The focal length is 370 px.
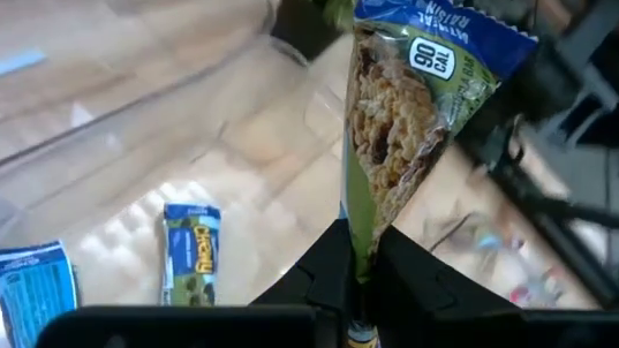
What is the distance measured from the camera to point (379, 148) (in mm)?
80

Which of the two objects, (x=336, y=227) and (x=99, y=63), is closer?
(x=336, y=227)

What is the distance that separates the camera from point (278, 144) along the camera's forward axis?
0.343 m

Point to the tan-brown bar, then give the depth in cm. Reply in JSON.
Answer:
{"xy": [390, 122], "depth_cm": 7.9}

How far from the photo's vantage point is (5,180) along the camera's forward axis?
0.728ft

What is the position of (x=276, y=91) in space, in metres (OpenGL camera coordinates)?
(-0.033, 0.081, -0.371)

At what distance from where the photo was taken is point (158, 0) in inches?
13.49

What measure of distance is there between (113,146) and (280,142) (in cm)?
13.7

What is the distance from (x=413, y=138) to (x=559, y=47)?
0.461 metres

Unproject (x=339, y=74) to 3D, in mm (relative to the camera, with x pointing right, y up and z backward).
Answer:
(36, 118, -439)

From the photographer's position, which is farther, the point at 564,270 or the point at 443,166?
the point at 564,270

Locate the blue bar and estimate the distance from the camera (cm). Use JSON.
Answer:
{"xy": [30, 290], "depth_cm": 18.2}

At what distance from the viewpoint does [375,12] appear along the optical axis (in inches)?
3.24

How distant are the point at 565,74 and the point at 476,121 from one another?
117mm

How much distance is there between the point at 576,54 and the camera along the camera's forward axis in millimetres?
425

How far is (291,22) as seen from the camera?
1.260 ft

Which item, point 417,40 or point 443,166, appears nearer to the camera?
point 417,40

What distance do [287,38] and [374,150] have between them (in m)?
0.355

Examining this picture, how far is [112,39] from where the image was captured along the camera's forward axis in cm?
30.0

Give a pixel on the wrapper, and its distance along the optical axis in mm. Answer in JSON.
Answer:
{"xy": [357, 242], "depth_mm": 85}
